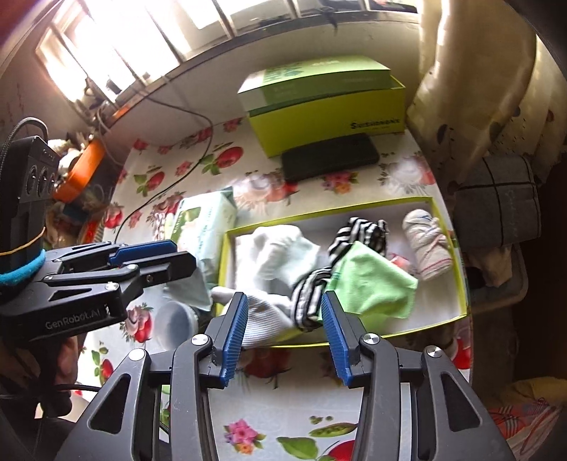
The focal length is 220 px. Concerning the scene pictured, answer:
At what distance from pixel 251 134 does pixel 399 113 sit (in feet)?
1.063

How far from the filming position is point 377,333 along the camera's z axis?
8.05 inches

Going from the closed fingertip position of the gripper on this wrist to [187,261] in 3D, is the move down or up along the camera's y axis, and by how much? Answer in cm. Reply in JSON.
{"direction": "up", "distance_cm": 2.2}

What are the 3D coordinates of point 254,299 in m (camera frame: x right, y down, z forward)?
(-0.029, 0.059, 0.212)

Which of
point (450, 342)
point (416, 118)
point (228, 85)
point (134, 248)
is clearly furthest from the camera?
point (228, 85)

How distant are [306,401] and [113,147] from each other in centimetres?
86.1

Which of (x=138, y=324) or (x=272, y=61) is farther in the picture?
(x=272, y=61)

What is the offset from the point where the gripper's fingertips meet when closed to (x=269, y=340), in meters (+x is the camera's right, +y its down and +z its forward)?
(-0.015, 0.064, 0.075)

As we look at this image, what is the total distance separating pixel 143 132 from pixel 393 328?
0.764 m

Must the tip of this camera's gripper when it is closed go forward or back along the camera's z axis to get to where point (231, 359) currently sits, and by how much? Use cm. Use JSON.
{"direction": "back", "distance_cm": 5.1}

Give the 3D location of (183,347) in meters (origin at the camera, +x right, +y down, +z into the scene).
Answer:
(-0.039, 0.042, 0.072)

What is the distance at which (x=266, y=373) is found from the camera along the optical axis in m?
0.228

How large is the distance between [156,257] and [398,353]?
14.4 cm

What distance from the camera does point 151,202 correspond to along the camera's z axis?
0.474 metres

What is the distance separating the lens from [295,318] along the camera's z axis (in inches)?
8.16

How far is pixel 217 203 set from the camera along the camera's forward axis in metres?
0.299

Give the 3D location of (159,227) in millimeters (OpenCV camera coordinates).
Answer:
(-221, -25, 345)

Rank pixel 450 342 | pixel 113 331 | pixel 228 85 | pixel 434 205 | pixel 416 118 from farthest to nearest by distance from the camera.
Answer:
pixel 228 85
pixel 113 331
pixel 416 118
pixel 434 205
pixel 450 342

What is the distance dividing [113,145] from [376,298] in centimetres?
84.0

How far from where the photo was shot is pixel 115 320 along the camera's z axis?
0.080 meters

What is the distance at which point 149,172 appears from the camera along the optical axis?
1.775 feet

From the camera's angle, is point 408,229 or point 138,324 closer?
point 408,229

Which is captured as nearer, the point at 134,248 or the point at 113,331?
the point at 134,248

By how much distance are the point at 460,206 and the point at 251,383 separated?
550 millimetres

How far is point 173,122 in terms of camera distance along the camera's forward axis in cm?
49.8

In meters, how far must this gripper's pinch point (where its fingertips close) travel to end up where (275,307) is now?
0.087

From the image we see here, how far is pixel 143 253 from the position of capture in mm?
153
